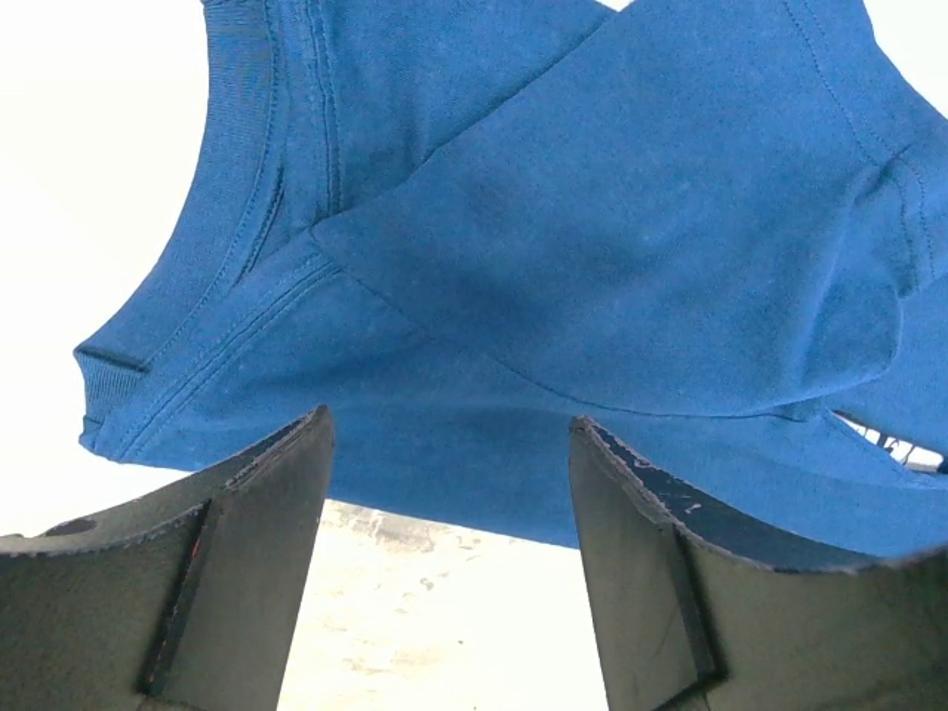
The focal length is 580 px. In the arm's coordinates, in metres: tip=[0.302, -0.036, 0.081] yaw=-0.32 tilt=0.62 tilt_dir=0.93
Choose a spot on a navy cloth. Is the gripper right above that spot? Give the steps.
Navy cloth: pixel (476, 225)
Where the gripper would land: (420, 362)
Error right in the picture ≈ 0.019 m
Error up in the picture ≈ 0.046 m
Picture right, in the arm's axes = (cos(yaw), sin(yaw)) = (cos(-0.32), sin(-0.32)) = (0.949, -0.315)
Picture up, in the arm's axes = (-sin(yaw), cos(yaw)) = (0.315, 0.949)
Move = error right × picture right + error up × picture up = 0.019 × (0.949, -0.315) + 0.046 × (0.315, 0.949) = (0.033, 0.038) m
Goal = tip + move = (0.302, -0.036) + (0.033, 0.038) = (0.335, 0.002) m
Distance to move = √(0.033² + 0.038²) = 0.050 m
Lined up (within 0.02 m)? 0.050 ≥ 0.02, so no
